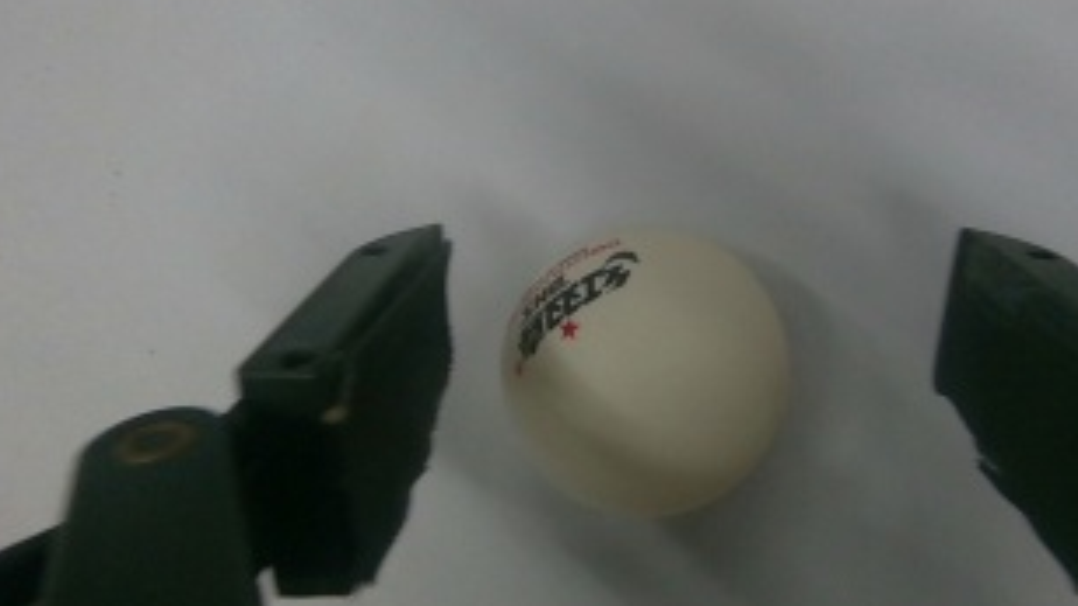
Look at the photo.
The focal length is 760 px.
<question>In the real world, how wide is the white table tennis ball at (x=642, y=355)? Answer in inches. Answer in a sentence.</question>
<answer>The real width of the white table tennis ball at (x=642, y=355) is roughly 1.4 in.</answer>
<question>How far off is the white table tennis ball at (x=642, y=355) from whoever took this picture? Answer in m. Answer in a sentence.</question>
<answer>The camera is separated from the white table tennis ball at (x=642, y=355) by 0.091 m.</answer>
